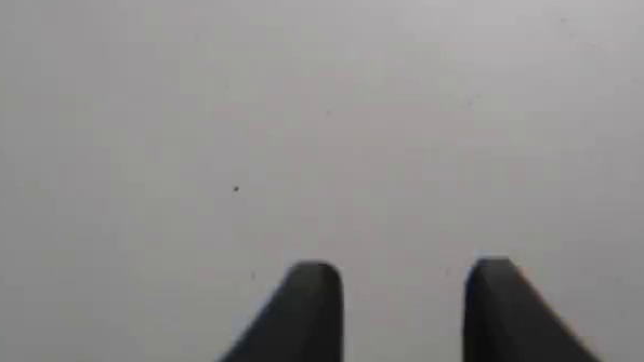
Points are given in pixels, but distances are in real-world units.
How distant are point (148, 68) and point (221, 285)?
1.72 inches

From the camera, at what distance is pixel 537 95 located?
0.623ft

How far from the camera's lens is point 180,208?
19.0 cm

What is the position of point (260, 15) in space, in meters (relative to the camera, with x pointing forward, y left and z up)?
(0.189, 0.012, 0.032)

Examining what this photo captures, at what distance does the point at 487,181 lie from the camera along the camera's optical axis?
19.0 centimetres

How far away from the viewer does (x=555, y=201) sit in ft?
0.621

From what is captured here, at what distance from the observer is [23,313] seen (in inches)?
7.45

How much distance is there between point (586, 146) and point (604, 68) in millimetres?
16

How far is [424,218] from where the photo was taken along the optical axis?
0.625 feet

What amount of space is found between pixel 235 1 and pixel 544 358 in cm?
11.6

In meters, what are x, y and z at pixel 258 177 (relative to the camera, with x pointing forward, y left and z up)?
(0.190, 0.012, 0.001)

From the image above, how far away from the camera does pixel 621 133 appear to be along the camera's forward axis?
18.9 cm

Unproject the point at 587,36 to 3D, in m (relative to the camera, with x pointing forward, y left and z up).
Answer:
(0.190, -0.053, 0.029)

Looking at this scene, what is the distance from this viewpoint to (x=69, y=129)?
188mm

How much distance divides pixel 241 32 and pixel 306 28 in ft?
0.041

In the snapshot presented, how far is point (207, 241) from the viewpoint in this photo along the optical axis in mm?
190

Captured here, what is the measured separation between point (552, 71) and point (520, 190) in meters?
0.025
